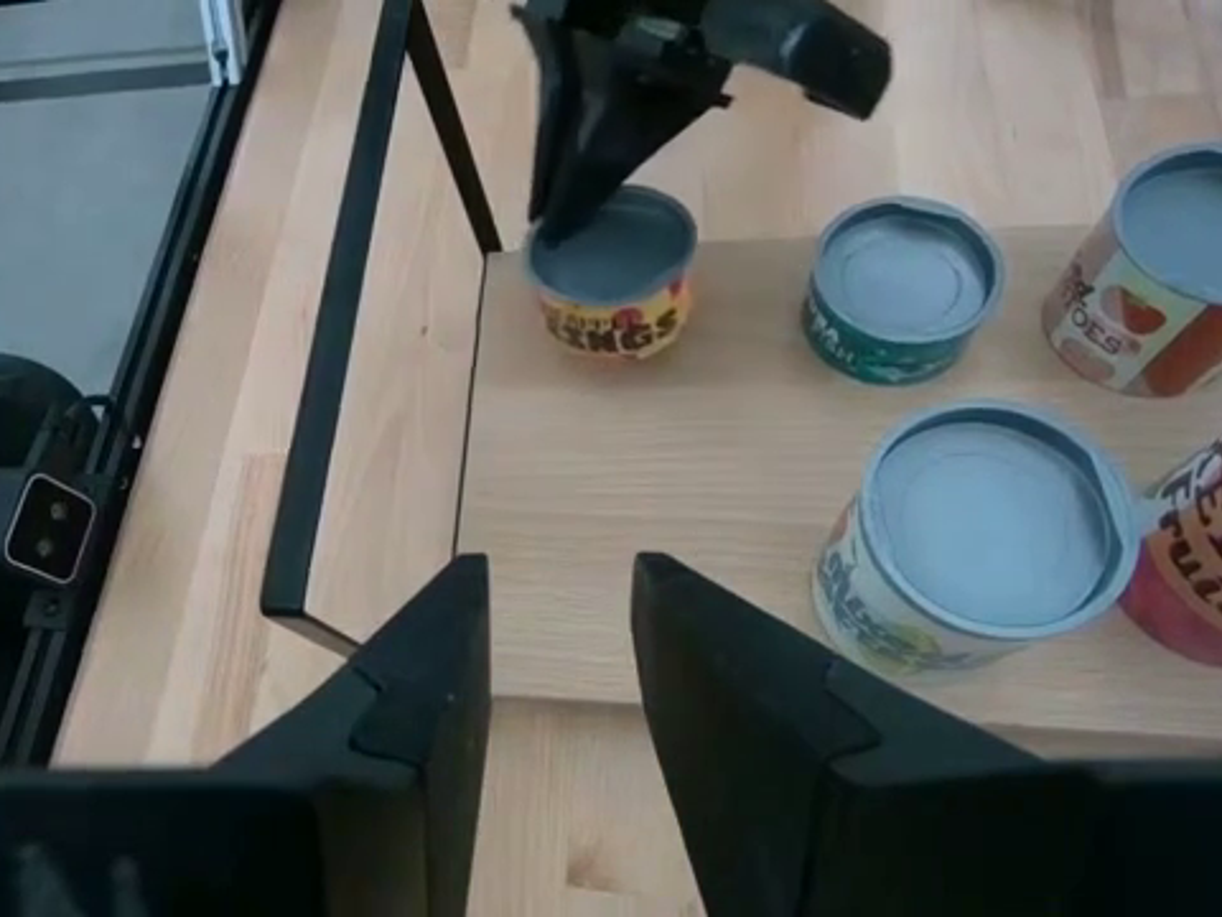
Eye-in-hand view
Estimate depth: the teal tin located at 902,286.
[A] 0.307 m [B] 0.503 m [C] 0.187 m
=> A
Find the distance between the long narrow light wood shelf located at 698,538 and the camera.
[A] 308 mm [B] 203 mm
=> A
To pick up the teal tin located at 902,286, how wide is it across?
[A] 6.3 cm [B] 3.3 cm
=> A
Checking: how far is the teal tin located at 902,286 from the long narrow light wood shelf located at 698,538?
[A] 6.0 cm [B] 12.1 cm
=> B
